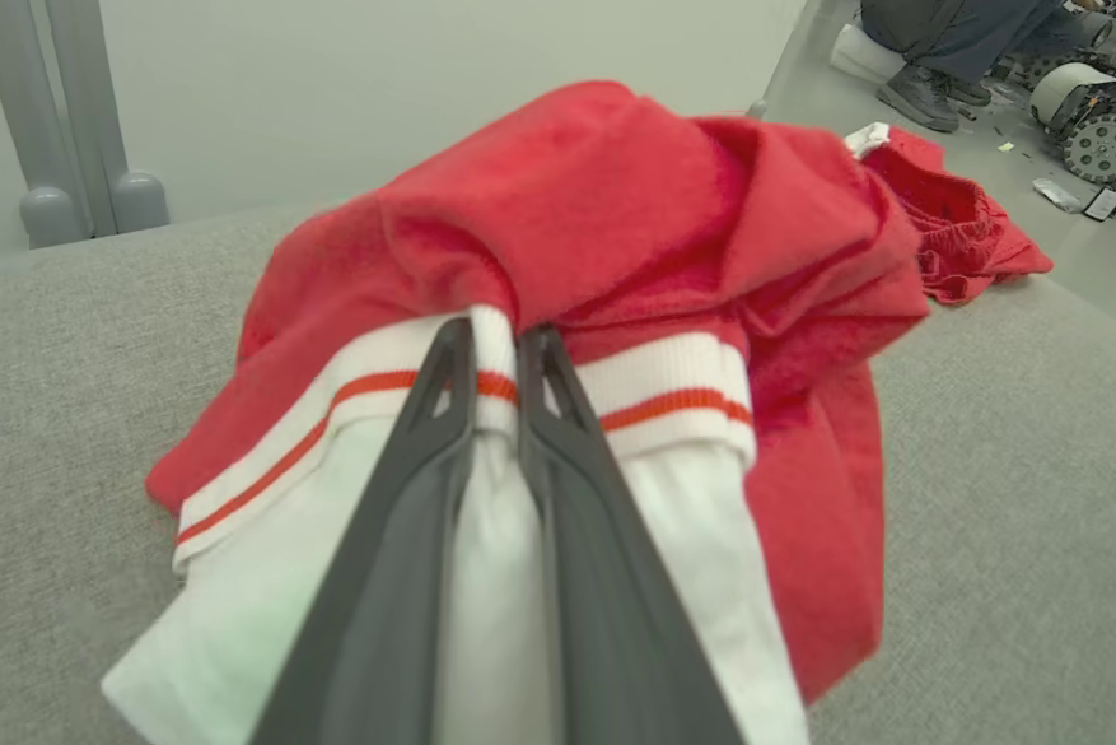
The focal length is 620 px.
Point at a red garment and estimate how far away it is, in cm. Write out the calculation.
Location: (977, 251)
Endpoints: (868, 147), (994, 282)
Span in pixels = √((994 - 868)² + (282 - 147)²) = 185 px
True span ≈ 11.3 cm
Distance from the camera = focal length × true span / span in pixels = 620 × 11.3 / 185 = 37.9 cm
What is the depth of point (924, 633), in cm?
19.0
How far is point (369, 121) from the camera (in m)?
0.65
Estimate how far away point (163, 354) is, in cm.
22.1
